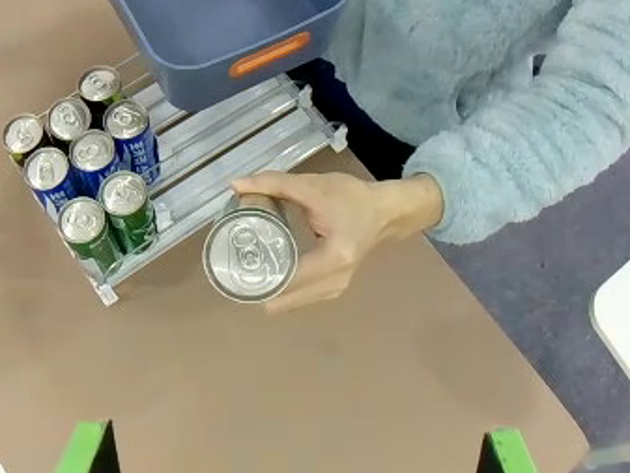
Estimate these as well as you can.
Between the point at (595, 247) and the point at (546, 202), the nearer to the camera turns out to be the point at (546, 202).
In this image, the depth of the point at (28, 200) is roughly 82.5 centimeters.
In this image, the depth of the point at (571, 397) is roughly 173.5 centimeters.
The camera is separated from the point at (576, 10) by 59.2 centimeters.
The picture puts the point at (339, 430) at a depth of 76.5 centimeters.
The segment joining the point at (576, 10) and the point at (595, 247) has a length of 145.6 centimeters.
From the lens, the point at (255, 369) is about 78.1 centimeters away.
